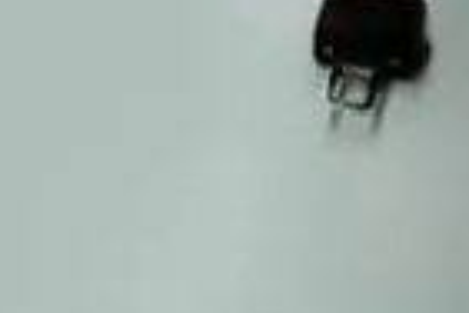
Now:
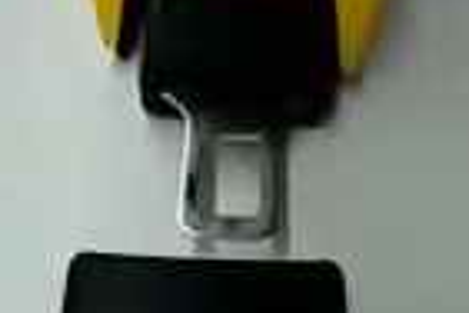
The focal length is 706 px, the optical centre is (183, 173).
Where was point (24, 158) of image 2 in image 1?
[133, 269]
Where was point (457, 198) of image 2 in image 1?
out of view
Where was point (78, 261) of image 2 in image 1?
out of view
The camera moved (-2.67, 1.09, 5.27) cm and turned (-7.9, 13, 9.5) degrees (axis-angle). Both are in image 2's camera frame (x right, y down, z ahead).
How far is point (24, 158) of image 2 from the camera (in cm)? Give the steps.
Match in image 1: (133, 269)
Lens distortion: small
Without the rotation = (133, 269) rotated by (7.9, -13, -9.5) degrees = (-22, 194)
Shift in x = -22 - 24 = -46 px
Pixels from centre = -22 - 183 = -205 px
Depth = (focal length × move right - pixels from centre × move ahead) / shift = (706 × (-2.67) - (-205) × 5.27) / (-46) = (-1885.02 - (-1080.35)) / (-46) = -804.67 / (-46) = 17.5 cm
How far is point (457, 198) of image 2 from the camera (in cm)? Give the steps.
Match in image 1: out of view, so can't triangulate
Depth by eye ≈ 16.8 cm
